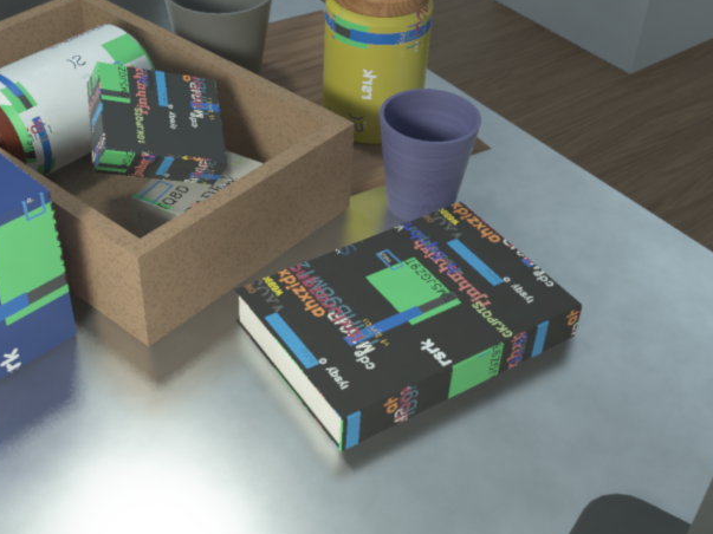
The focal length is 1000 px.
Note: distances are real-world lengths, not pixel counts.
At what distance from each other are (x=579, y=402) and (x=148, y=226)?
323 millimetres

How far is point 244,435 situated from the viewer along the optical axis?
1.937 ft

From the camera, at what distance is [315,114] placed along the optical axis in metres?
0.717

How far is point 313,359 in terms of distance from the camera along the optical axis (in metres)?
0.600

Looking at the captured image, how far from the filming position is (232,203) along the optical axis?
640mm

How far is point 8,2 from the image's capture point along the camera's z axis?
981 mm

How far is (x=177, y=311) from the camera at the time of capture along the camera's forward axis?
64.7 centimetres

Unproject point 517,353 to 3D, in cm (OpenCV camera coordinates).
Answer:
(10.2, 5.5, 63.7)

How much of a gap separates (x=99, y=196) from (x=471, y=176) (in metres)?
0.288

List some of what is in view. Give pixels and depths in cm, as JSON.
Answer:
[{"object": "book", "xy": [403, 320], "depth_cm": 62.9}, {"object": "box", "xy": [155, 124], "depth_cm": 68.7}, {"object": "cup", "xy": [422, 163], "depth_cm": 70.3}]

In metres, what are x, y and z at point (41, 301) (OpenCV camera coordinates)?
(-0.191, 0.021, 0.606)

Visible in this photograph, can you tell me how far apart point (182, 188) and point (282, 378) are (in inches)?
6.85

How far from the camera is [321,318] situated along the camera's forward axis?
627 mm

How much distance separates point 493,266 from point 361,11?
22.1cm

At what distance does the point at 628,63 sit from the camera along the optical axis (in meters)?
2.267
